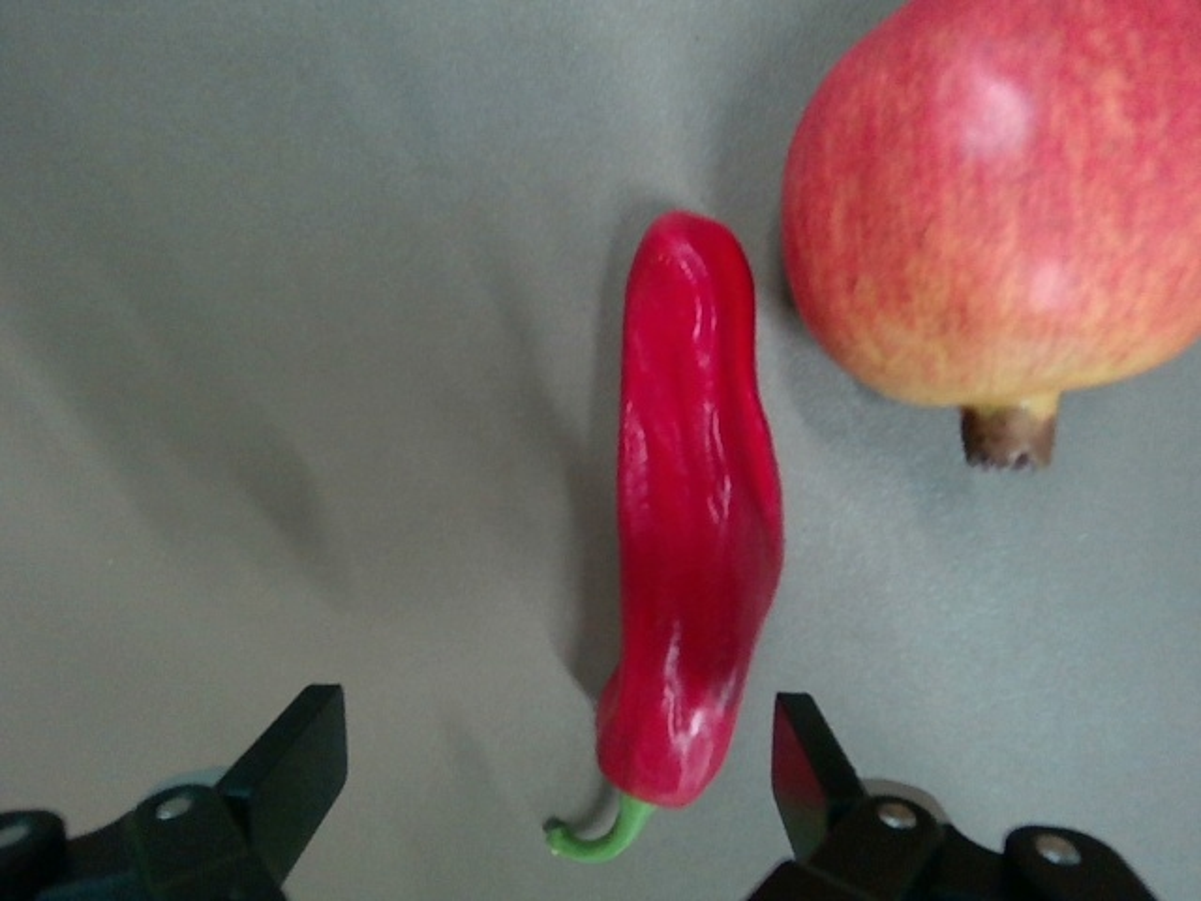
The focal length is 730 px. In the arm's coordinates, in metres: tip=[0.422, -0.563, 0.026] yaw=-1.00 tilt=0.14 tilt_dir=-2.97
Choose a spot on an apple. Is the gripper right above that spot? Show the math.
Apple: at (993, 199)
Spot straight below the gripper: (574, 664)
Offset right in the picture ≈ 0.072 m
Offset up in the picture ≈ 0.110 m
Picture right, in the arm's axes = (cos(yaw), sin(yaw)) = (cos(-1.00), sin(-1.00)) = (0.540, -0.841)
Picture up, in the arm's axes = (-sin(yaw), cos(yaw)) = (0.841, 0.540)
Move = offset right × picture right + offset up × picture up = 0.072 × (0.540, -0.841) + 0.110 × (0.841, 0.540) = (0.131, -0.001) m
New position = tip + move = (0.422, -0.563) + (0.131, -0.001) = (0.553, -0.564) m
Distance to move = √(0.131² + (-0.001)²) = 0.131 m
Lined up (within 0.02 m)? 0.131 ≥ 0.02, so no
